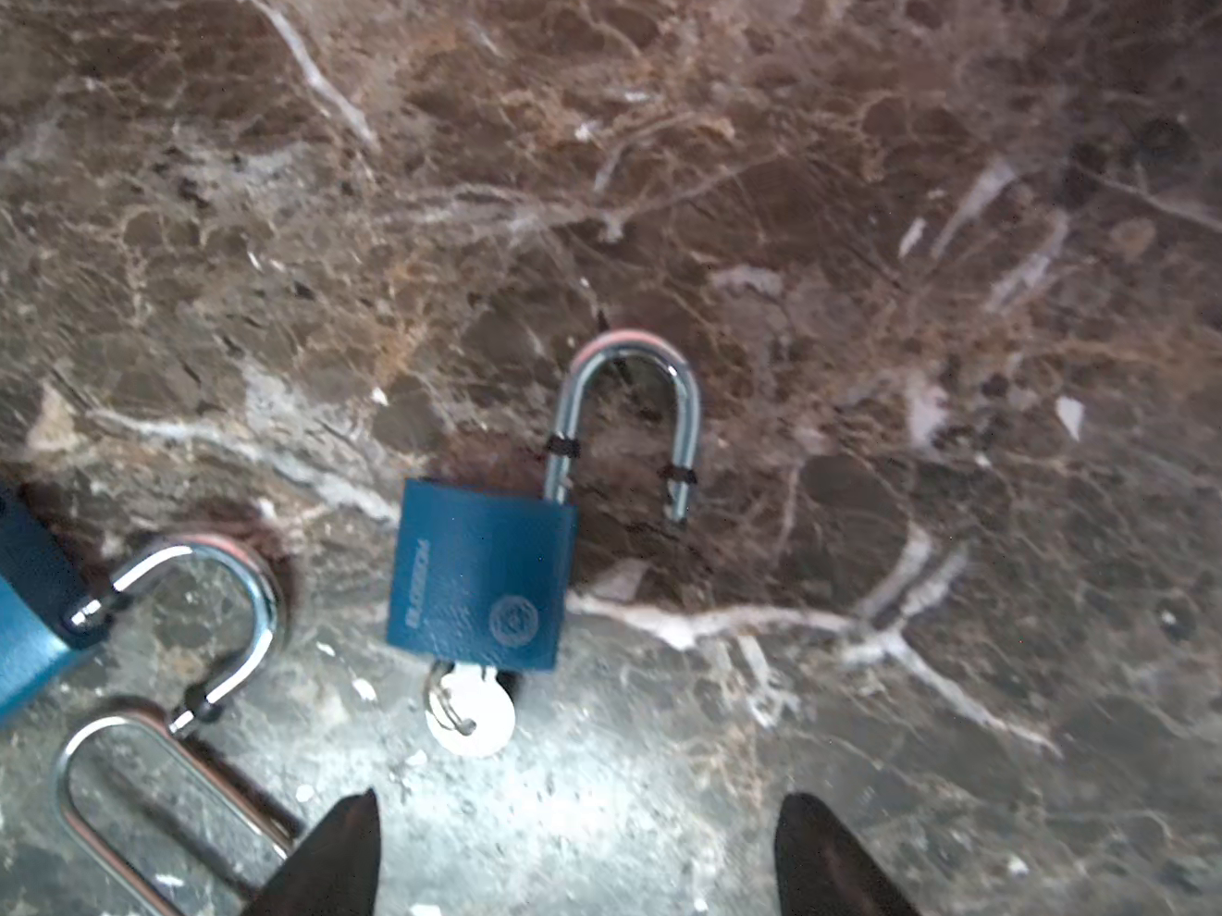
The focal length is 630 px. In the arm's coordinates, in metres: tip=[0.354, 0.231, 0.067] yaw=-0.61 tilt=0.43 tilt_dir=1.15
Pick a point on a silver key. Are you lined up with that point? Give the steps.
Silver key: at (471, 712)
Spot straight below the gripper: (585, 686)
Error right in the picture ~ -0.025 m
Error up in the picture ~ -0.003 m
Picture right, in the arm's axes = (cos(yaw), sin(yaw)) = (cos(-0.61), sin(-0.61)) = (0.820, -0.573)
Picture up, in the arm's axes = (-sin(yaw), cos(yaw)) = (0.573, 0.820)
Move = error right * picture right + error up * picture up = -0.025 * (0.820, -0.573) + (-0.003) * (0.573, 0.820) = (-0.022, 0.012) m
Target = tip + move = (0.354, 0.231) + (-0.022, 0.012) = (0.332, 0.243) m
Length of the move = sqrt((-0.022)**2 + 0.012**2) = 0.025 m
Lined up (within 0.02 m)? 0.025 >= 0.02, so no
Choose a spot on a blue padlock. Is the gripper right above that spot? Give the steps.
Blue padlock: at (478, 574)
Spot straight below the gripper: (585, 686)
Error right in the picture ~ -0.021 m
Error up in the picture ~ 0.028 m
Picture right, in the arm's axes = (cos(yaw), sin(yaw)) = (cos(-0.61), sin(-0.61)) = (0.820, -0.573)
Picture up, in the arm's axes = (-sin(yaw), cos(yaw)) = (0.573, 0.820)
Move = error right * picture right + error up * picture up = -0.021 * (0.820, -0.573) + 0.028 * (0.573, 0.820) = (-0.001, 0.035) m
Target = tip + move = (0.354, 0.231) + (-0.001, 0.035) = (0.353, 0.266) m
Length of the move = sqrt((-0.001)**2 + 0.035**2) = 0.035 m
Lined up (within 0.02 m)? 0.035 >= 0.02, so no
